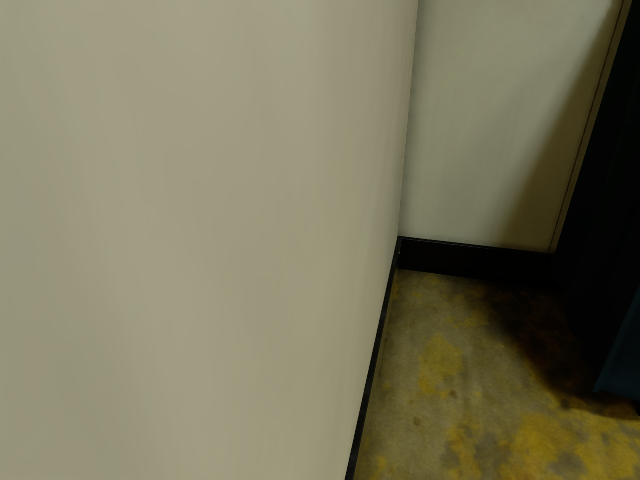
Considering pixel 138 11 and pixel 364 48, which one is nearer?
pixel 138 11

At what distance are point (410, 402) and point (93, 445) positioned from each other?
0.837 meters

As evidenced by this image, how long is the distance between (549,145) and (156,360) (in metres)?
1.069

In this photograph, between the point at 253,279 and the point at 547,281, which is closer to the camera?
the point at 253,279

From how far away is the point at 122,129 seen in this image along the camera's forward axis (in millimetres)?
96

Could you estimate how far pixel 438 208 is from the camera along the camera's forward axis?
114.0 cm

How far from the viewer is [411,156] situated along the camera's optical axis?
42.91 inches

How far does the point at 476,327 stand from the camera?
1039 millimetres

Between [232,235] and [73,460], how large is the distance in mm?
84

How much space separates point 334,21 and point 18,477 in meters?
0.260

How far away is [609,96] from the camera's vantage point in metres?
0.846

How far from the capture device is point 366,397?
2.457 feet

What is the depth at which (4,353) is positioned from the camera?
7.5 centimetres

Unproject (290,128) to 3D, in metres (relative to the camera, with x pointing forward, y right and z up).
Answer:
(0.208, -0.014, 0.052)

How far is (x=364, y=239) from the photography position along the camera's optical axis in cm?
52.6

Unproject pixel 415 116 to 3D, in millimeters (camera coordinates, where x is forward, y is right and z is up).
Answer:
(1040, 224, 289)

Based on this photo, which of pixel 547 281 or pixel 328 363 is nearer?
pixel 328 363

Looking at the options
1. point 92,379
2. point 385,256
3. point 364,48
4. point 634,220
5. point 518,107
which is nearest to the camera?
point 92,379

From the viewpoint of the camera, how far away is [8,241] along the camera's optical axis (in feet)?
0.240

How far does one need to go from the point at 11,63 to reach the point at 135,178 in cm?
3.6

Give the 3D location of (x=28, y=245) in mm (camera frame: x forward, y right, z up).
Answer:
(77, -51, -1)

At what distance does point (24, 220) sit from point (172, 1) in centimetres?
6.6

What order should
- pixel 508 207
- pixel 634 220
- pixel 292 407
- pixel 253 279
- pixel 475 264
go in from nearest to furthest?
pixel 253 279, pixel 292 407, pixel 634 220, pixel 508 207, pixel 475 264
